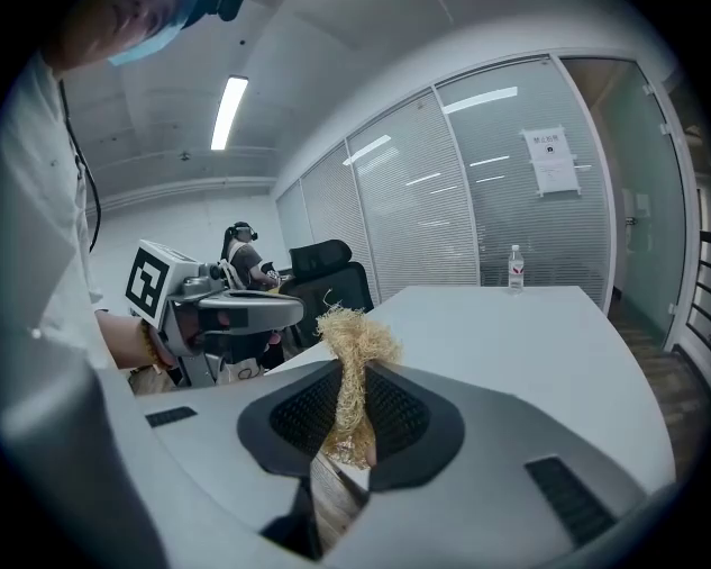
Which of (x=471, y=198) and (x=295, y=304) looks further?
(x=471, y=198)

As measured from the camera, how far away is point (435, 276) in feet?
3.984

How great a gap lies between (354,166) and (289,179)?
3.837 feet

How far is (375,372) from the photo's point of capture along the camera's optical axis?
0.304 ft

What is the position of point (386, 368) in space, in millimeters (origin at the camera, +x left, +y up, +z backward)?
(-19, -50, -95)

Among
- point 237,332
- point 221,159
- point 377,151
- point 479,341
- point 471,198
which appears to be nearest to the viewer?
point 237,332

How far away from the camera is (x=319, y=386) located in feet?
0.269

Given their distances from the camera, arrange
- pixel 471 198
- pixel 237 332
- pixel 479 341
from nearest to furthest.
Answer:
pixel 237 332, pixel 479 341, pixel 471 198

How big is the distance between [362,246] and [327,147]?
3.641 ft

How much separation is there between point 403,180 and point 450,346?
1.203 meters

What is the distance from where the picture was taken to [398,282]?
1.447m

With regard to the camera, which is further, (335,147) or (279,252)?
(279,252)

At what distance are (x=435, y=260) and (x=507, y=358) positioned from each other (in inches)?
39.33

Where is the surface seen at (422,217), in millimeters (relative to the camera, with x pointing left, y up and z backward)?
(-488, 486, -1137)

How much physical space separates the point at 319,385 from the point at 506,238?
123.7 centimetres

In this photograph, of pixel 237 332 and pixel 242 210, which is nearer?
pixel 237 332

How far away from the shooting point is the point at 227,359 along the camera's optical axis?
0.145 m

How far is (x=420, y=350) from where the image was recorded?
406 millimetres

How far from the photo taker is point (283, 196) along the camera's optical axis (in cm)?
221.9

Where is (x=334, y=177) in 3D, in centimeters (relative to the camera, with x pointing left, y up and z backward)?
(21.7, 107.3, -153.0)

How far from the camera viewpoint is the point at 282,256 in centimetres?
260.0

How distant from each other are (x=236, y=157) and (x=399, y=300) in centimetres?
281.9

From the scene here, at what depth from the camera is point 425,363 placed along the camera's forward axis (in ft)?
1.164
